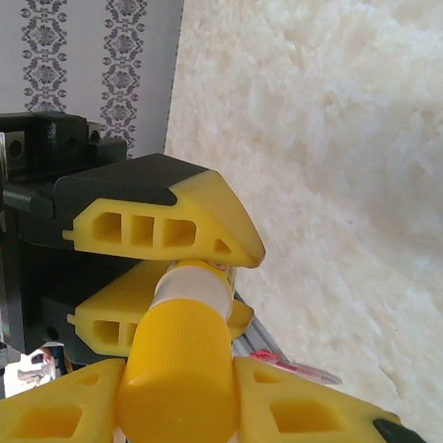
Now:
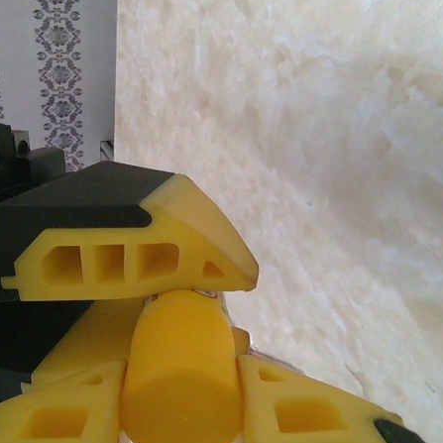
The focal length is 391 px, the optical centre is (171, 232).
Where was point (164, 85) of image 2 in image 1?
[217, 124]
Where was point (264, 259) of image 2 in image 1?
[304, 274]
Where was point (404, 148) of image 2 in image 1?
[435, 173]
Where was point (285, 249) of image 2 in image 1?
[326, 264]
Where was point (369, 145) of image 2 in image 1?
[405, 172]
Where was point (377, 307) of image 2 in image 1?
[410, 311]
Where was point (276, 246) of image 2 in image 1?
[317, 262]
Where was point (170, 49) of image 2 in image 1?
[226, 94]
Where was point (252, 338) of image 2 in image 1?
[289, 350]
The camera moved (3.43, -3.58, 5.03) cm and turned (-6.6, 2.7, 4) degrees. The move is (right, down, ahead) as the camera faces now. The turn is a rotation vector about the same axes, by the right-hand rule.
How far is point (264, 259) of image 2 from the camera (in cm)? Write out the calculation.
Match in image 1: (304, 274)
Lens distortion: small
With the camera's turn undone = (304, 274) rotated by (6.6, -2.7, -4) degrees = (284, 220)
Parallax in y = 220 − 259 = -39 px
Pixels from centre = 220 − 232 = -12 px
Depth = (focal length × move down − pixels from centre × move ahead) ÷ parallax = (391 × (-3.58) − (-12) × 5.03) ÷ (-39) = (-1399.78 − (-60.36)) ÷ (-39) = -1339.42 ÷ (-39) = 34.3 cm
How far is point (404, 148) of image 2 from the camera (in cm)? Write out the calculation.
Match in image 1: (435, 173)
Lens distortion: small
With the camera's turn undone = (435, 173) rotated by (6.6, -2.7, -4) degrees = (409, 111)
Parallax in y = 111 − 148 = -37 px
Pixels from centre = 111 − 232 = -121 px
Depth = (focal length × move down − pixels from centre × move ahead) ÷ parallax = (391 × (-3.58) − (-121) × 5.03) ÷ (-37) = (-1399.78 − (-608.63)) ÷ (-37) = -791.15 ÷ (-37) = 21.4 cm
